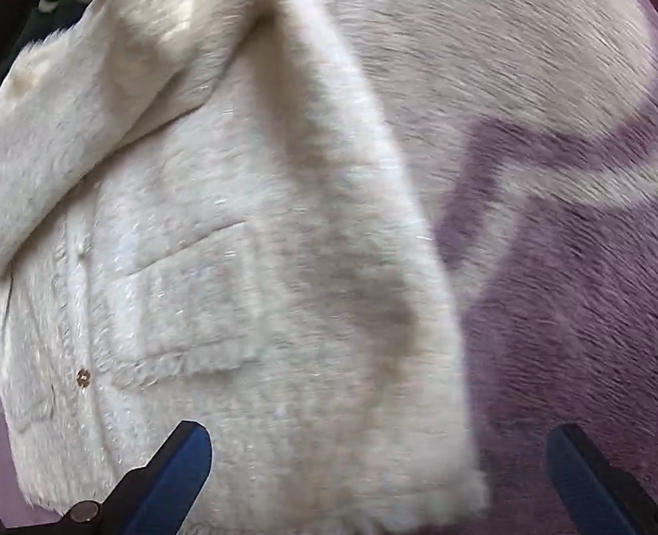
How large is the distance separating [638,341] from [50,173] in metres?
0.372

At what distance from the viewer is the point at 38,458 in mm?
282

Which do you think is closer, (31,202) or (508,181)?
(508,181)

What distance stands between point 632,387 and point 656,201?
0.222ft

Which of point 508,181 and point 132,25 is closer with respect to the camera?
point 508,181

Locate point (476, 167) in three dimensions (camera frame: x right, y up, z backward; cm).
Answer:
(5.4, 3.8, -14.4)

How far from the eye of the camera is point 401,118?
0.155m

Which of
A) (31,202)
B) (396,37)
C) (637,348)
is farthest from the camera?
(31,202)

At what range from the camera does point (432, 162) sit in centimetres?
15.0

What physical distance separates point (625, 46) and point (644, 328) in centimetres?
11.1

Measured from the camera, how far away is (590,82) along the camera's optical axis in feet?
0.401

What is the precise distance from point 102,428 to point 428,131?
0.254 meters

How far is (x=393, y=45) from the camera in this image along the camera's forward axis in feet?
0.514

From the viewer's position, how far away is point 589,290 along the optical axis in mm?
123

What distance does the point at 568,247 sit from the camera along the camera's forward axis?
0.128 metres

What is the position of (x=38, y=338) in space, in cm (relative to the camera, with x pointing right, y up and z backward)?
(-23.8, -5.0, -27.2)

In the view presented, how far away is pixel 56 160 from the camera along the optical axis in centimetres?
26.0
